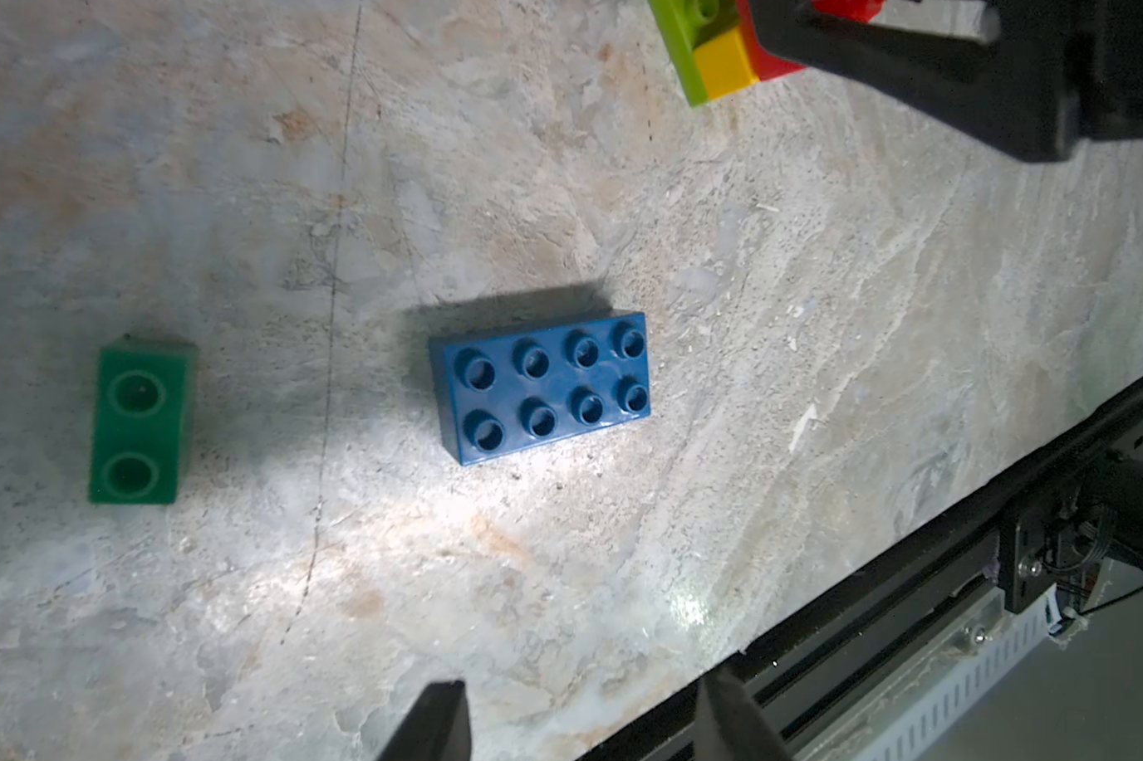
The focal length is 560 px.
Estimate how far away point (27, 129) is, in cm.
11.5
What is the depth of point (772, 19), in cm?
14.6
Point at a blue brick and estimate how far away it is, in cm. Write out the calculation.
Pixel: (547, 382)
Endpoints: (438, 404), (648, 372)
Apparent span = √((648 - 438)² + (404 - 372)²) = 212 px
True span ≈ 6.4 cm
Depth = focal length × true span / apparent span = 560 × 6.4 / 212 = 16.9 cm
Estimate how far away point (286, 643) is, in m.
0.156
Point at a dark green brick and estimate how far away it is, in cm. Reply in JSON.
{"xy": [143, 372], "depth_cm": 11.2}
